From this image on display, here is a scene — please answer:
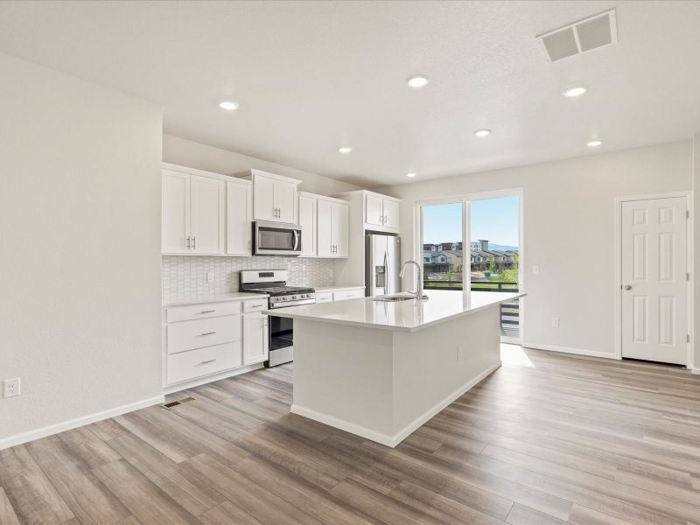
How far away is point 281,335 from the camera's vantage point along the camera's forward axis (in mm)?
4602

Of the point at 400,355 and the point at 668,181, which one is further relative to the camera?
the point at 668,181

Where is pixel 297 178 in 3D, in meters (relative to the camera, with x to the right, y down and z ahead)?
(-0.76, -1.22, 5.60)

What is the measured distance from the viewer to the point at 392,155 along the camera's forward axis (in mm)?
4785

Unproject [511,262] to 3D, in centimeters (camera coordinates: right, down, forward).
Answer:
(235, -1, 558)

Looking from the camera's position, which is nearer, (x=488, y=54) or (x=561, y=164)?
(x=488, y=54)

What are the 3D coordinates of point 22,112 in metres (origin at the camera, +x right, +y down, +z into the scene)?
(-2.19, -1.00, 2.56)

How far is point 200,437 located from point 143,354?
96 cm

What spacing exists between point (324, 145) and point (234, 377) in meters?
2.72

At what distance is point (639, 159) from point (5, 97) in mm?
6040

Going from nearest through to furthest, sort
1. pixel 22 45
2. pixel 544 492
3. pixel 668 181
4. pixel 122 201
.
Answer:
pixel 544 492, pixel 22 45, pixel 122 201, pixel 668 181

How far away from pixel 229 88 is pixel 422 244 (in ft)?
14.0

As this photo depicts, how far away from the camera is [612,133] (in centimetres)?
400

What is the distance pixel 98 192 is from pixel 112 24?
124cm

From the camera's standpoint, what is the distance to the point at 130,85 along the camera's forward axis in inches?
114

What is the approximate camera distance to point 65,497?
197 cm

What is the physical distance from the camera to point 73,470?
222 centimetres

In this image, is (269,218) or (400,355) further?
(269,218)

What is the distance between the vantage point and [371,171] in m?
5.65

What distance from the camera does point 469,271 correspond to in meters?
5.96

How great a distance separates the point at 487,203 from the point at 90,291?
5.10m

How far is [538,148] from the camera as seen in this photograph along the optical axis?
4527 millimetres

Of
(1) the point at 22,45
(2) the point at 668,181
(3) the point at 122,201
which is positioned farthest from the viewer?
(2) the point at 668,181
